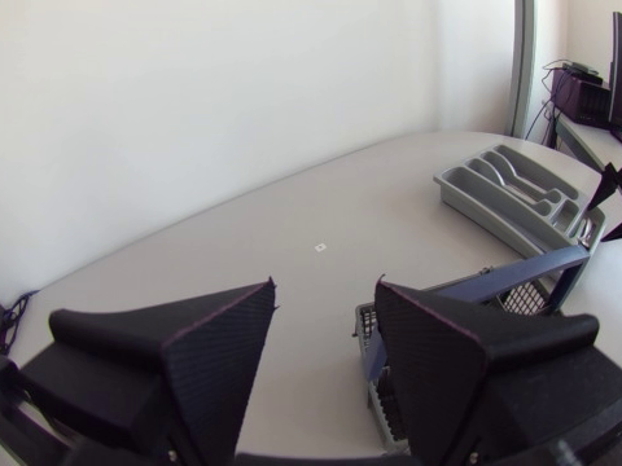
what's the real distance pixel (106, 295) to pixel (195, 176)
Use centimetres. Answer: Measured point to point, pixel (106, 295) and pixel (195, 176) are 33.9 cm apart.
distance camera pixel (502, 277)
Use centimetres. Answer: The camera is separated from pixel (502, 277) by 17.4 cm.
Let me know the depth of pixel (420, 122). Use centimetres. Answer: Measured from the camera, pixel (420, 122) is 86.2 cm away.
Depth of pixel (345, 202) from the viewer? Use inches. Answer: The distance between the lens and pixel (345, 202) is 24.6 in.
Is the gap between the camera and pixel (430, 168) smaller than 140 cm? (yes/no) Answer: yes
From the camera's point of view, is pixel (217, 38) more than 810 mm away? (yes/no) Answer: no
